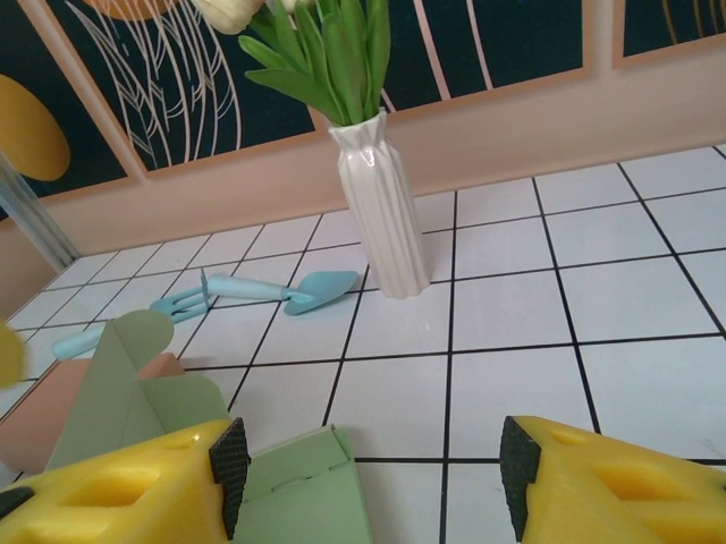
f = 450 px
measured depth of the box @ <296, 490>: 13 inches
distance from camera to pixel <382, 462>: 13 inches
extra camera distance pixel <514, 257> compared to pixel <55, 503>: 16 inches
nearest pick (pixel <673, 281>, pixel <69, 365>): Pixel <673, 281>
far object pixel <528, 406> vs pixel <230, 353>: Pixel <230, 353>
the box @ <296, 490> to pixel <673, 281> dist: 14 inches
